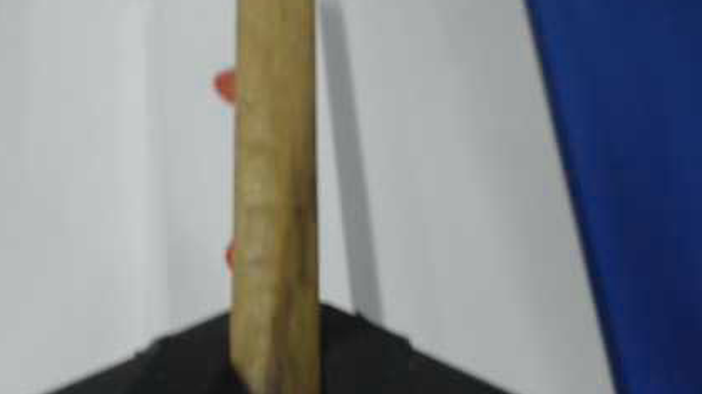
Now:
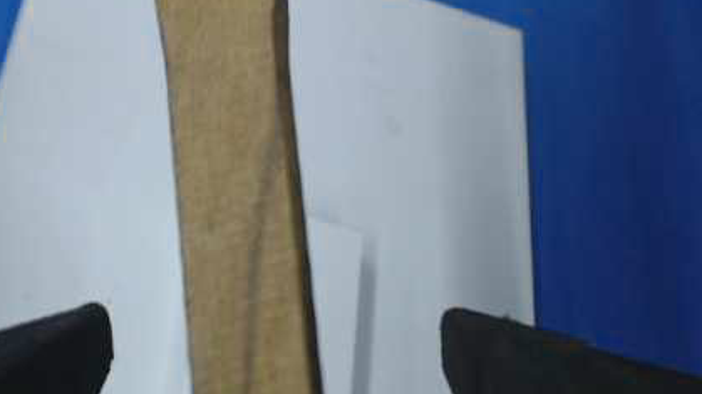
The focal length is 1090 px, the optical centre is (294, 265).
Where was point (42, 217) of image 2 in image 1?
out of view
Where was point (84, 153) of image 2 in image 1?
out of view
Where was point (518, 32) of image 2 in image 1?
out of view
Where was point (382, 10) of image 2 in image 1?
out of view
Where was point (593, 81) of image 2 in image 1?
out of view
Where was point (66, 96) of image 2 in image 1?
out of view
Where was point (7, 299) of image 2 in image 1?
out of view
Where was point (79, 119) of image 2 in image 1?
out of view
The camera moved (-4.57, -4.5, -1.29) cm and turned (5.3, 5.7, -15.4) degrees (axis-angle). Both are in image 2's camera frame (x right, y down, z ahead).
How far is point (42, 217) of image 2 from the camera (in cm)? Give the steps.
In image 1: out of view, so can't triangulate
Estimated depth: about 37.7 cm
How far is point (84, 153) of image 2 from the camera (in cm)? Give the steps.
In image 1: out of view, so can't triangulate
Estimated depth: about 39.5 cm
